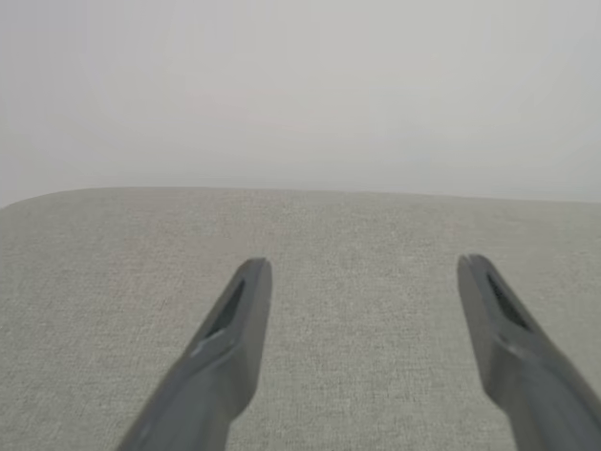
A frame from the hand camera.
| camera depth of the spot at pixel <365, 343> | 27 centimetres |
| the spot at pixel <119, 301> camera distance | 31 centimetres |
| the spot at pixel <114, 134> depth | 57 centimetres |
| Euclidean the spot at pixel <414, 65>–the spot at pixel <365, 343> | 36 centimetres |
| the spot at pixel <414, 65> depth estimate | 51 centimetres |
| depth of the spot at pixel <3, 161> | 58 centimetres |
